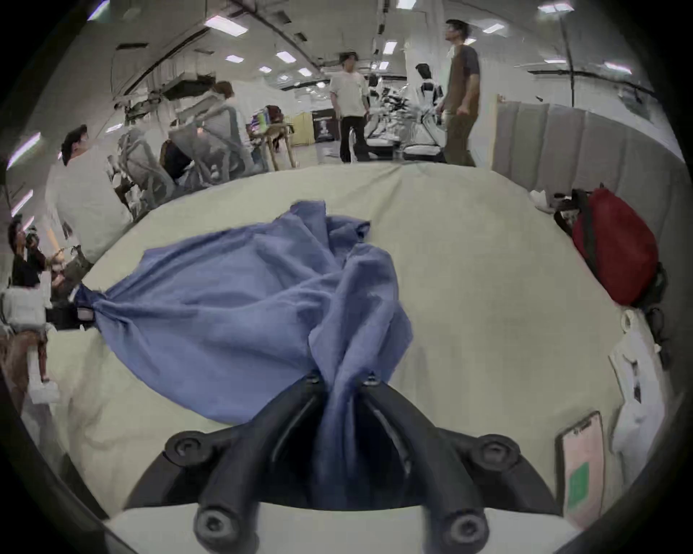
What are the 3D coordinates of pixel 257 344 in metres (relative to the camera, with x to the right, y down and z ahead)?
(-0.073, 0.055, 0.153)

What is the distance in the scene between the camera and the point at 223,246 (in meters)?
0.291

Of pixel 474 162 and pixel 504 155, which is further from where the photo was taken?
pixel 474 162

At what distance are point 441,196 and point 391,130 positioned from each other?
3.535m

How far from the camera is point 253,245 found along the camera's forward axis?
0.287 meters

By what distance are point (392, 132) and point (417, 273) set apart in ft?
12.585

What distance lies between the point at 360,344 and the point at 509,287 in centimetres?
22.8

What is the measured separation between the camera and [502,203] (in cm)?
40.9

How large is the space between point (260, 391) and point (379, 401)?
11.3cm

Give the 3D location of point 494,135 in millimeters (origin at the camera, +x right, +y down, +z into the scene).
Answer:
(652, -625, 602)

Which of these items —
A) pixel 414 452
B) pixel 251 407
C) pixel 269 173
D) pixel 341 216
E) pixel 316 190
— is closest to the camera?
pixel 414 452

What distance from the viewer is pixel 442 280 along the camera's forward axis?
0.773ft

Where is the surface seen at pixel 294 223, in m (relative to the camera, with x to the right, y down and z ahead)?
(-0.078, -0.081, 0.297)

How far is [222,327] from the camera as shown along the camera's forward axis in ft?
0.548

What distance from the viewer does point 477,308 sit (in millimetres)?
199

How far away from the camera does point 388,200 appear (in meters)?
0.430

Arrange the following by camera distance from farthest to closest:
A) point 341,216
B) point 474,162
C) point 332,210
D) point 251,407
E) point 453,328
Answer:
point 474,162
point 332,210
point 341,216
point 453,328
point 251,407

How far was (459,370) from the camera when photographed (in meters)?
0.153

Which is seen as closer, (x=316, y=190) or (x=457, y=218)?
(x=457, y=218)

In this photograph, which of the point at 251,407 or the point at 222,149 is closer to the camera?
the point at 251,407

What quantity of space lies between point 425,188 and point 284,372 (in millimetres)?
524

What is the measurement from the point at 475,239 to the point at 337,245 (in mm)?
230

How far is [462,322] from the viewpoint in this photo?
0.188 metres
